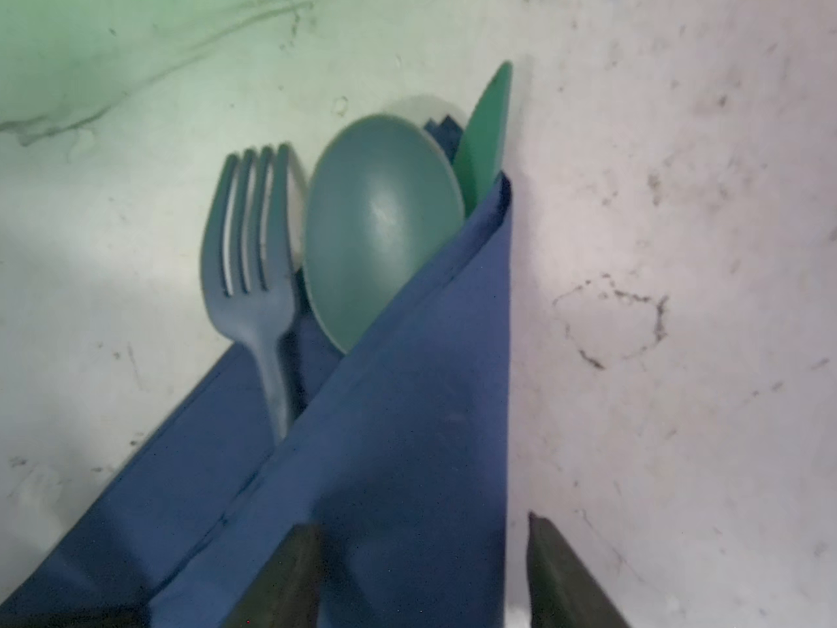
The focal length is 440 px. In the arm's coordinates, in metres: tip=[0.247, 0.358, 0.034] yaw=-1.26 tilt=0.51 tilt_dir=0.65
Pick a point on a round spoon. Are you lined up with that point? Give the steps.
Round spoon: pixel (380, 225)
Going straight down, the gripper lands at: (411, 544)
Offset right in the picture ≈ -0.006 m
Offset up in the picture ≈ 0.064 m
Picture right, in the arm's axes = (cos(yaw), sin(yaw)) = (cos(-1.26), sin(-1.26)) = (0.306, -0.952)
Picture up, in the arm's axes = (-sin(yaw), cos(yaw)) = (0.952, 0.306)
Move = offset right × picture right + offset up × picture up = -0.006 × (0.306, -0.952) + 0.064 × (0.952, 0.306) = (0.059, 0.025) m
New position = tip + move = (0.247, 0.358) + (0.059, 0.025) = (0.306, 0.383) m
Length of the move = √(0.059² + 0.025²) = 0.064 m
Lined up (within 0.02 m)? 0.064 ≥ 0.02, so no
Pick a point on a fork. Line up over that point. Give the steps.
Fork: pixel (249, 266)
Going straight down, the gripper lands at: (411, 544)
Offset right in the picture ≈ -0.040 m
Offset up in the picture ≈ 0.057 m
Picture right, in the arm's axes = (cos(yaw), sin(yaw)) = (cos(-1.26), sin(-1.26)) = (0.306, -0.952)
Picture up, in the arm's axes = (-sin(yaw), cos(yaw)) = (0.952, 0.306)
Move = offset right × picture right + offset up × picture up = -0.040 × (0.306, -0.952) + 0.057 × (0.952, 0.306) = (0.042, 0.056) m
New position = tip + move = (0.247, 0.358) + (0.042, 0.056) = (0.289, 0.414) m
Length of the move = √(0.042² + 0.056²) = 0.070 m
Already lined up (within 0.02 m)? 0.070 ≥ 0.02, so no
